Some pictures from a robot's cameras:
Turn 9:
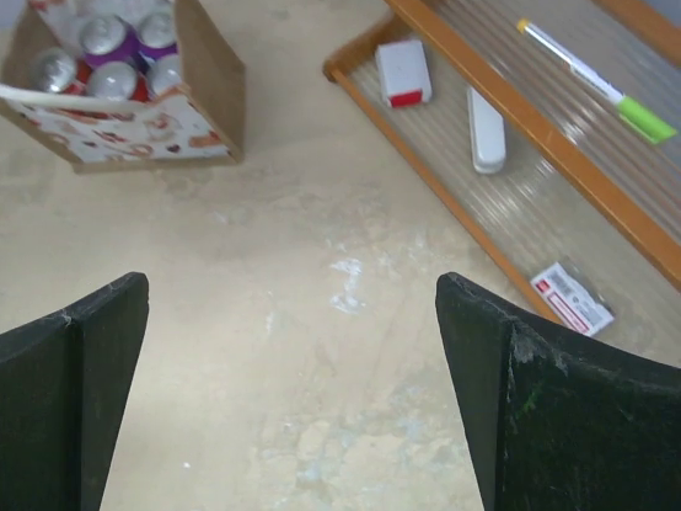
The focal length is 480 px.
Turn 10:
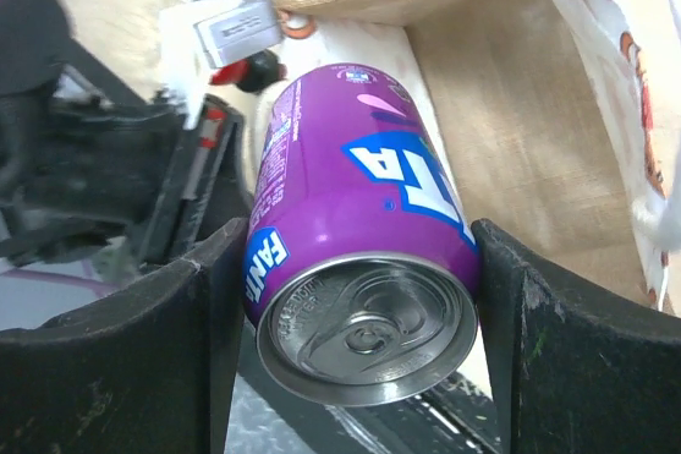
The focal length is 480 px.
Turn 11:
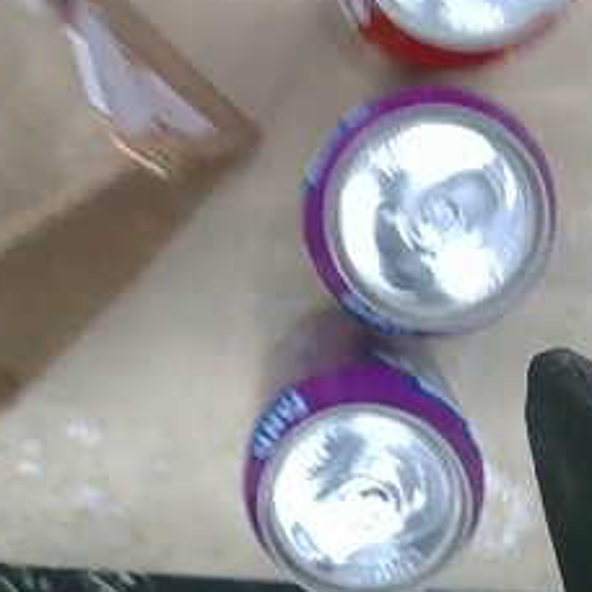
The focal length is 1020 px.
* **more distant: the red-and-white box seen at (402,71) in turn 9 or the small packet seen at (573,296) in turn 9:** The red-and-white box.
